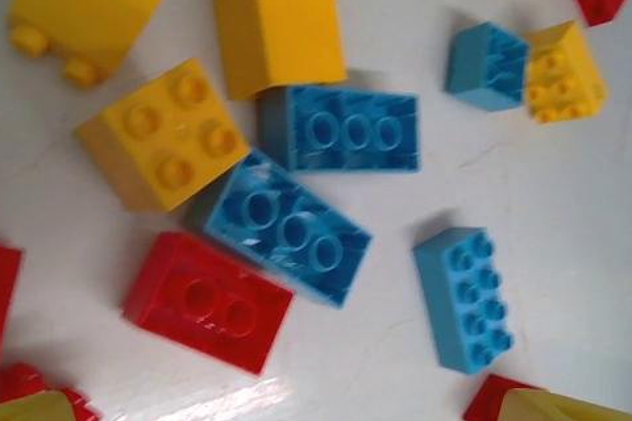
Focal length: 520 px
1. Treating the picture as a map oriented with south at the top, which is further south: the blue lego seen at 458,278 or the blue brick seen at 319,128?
the blue brick
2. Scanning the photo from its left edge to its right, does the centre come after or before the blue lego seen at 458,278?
before
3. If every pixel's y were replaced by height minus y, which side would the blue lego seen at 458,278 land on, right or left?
right
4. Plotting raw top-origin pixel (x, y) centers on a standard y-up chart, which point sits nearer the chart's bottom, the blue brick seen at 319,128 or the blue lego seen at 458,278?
the blue brick
